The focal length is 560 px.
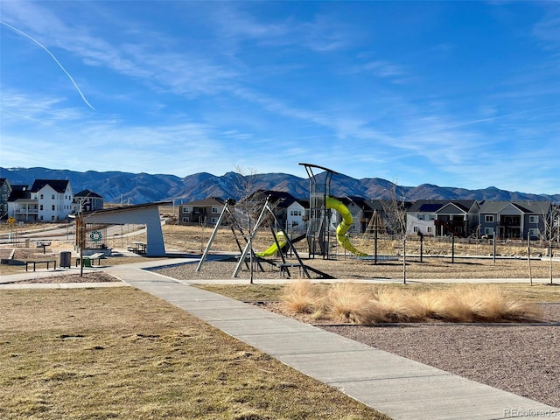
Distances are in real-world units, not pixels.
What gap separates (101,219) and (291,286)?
23.4m

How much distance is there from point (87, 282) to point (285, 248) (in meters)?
18.0

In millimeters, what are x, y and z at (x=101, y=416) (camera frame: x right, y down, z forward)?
(-1911, 2210, 5984)

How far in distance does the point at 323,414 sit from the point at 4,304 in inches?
438

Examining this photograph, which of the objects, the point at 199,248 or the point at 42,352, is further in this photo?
the point at 199,248

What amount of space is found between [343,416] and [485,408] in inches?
66.9

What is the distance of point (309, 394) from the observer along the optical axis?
22.7 ft

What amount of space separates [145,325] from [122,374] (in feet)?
12.2

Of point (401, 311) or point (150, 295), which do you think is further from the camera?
point (150, 295)

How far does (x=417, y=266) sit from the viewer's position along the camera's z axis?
32.8 meters

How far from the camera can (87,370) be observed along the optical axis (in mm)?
7840

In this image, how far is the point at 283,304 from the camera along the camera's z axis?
14.6m

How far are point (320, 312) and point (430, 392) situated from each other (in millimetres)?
5825

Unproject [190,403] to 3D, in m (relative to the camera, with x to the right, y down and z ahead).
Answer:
(-1.03, 2.22, 6.43)

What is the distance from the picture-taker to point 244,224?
41719 millimetres

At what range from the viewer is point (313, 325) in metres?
11.9

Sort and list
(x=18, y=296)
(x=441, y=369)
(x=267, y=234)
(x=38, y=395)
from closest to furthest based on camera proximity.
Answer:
(x=38, y=395) → (x=441, y=369) → (x=18, y=296) → (x=267, y=234)

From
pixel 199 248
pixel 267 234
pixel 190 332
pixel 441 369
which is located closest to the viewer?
pixel 441 369

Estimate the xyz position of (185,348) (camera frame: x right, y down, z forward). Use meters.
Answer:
(-1.58, 2.31, 9.33)

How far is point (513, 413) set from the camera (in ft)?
20.6

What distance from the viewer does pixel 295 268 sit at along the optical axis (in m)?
28.8

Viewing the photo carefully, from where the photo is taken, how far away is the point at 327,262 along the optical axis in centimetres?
3406

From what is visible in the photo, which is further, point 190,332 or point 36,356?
point 190,332
